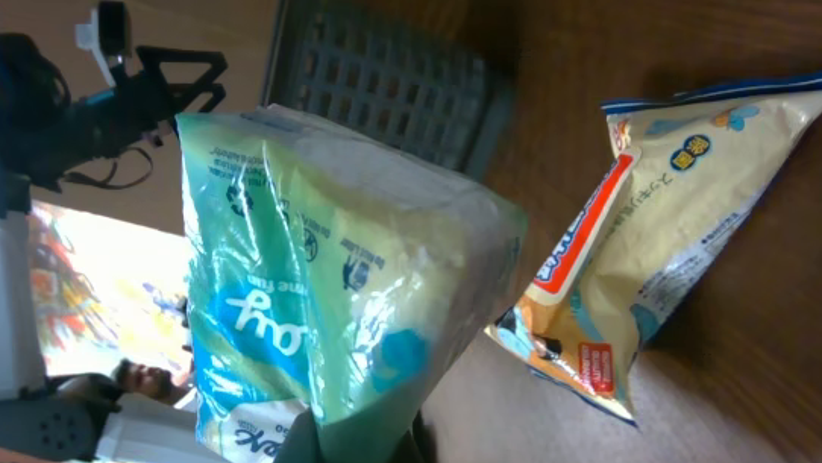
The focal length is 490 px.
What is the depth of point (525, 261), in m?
0.47
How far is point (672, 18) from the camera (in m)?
0.35
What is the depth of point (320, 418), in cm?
7.8
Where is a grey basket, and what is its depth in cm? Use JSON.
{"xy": [360, 72], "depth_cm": 51.9}
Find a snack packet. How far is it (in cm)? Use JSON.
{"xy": [704, 144], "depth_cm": 24.4}
